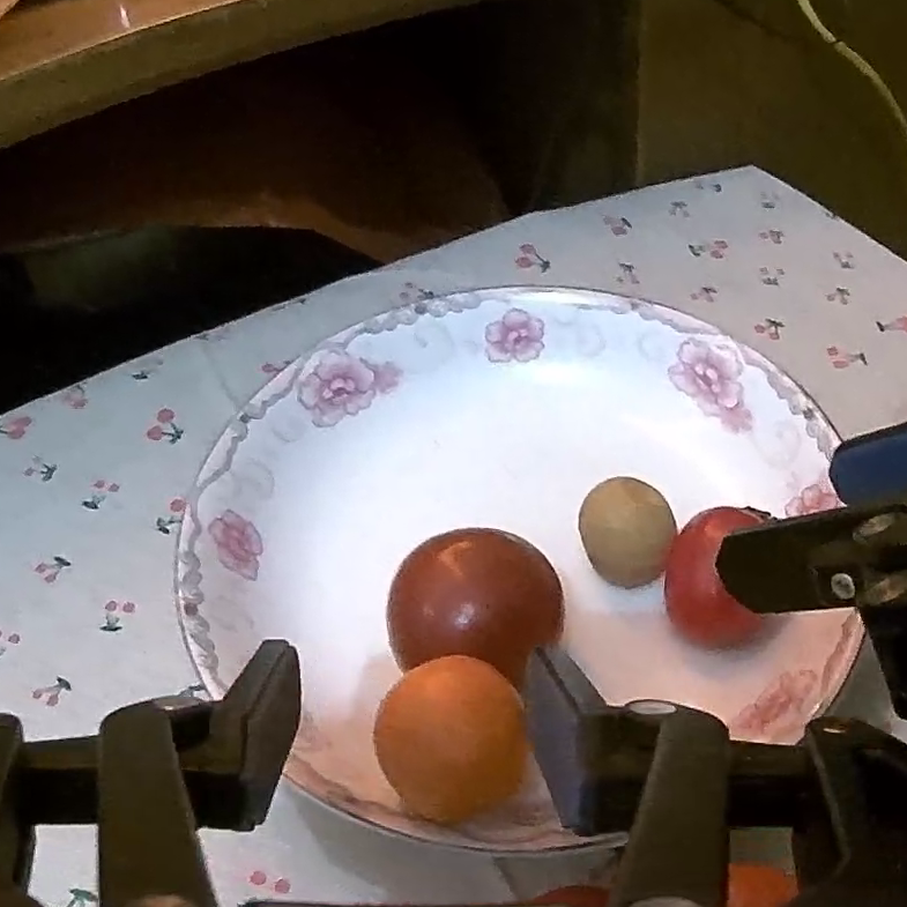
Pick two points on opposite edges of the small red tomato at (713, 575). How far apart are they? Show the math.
True size ≈ 3.4 cm
Edges: (713, 508), (713, 646)
Apparent size = 646 - 508 = 138 px
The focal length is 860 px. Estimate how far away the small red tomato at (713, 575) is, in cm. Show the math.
Depth = focal length × true size / apparent size = 860 × 3.4 / 138 = 21.2 cm
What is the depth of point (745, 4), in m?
0.334
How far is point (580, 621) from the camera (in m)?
0.222
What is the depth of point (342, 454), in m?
0.262
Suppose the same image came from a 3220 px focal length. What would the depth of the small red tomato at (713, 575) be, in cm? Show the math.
Depth = focal length × true size / apparent size = 3220 × 3.4 / 138 = 79.3 cm
